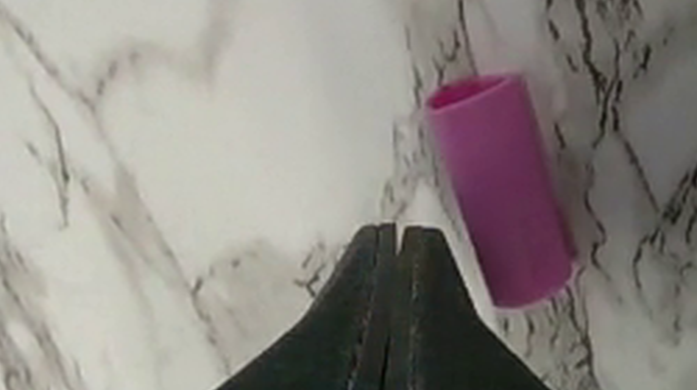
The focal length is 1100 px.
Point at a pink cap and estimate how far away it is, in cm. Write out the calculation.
Location: (480, 115)
Endpoints: (470, 78), (534, 303)
Apparent size = sqrt((534 - 470)^2 + (303 - 78)^2) = 234 px
True size ≈ 3.2 cm
Distance from the camera = focal length * true size / apparent size = 1100 * 3.2 / 234 = 15.0 cm
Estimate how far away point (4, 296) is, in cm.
26.4
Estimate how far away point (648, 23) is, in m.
0.131
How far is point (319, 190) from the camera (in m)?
0.179
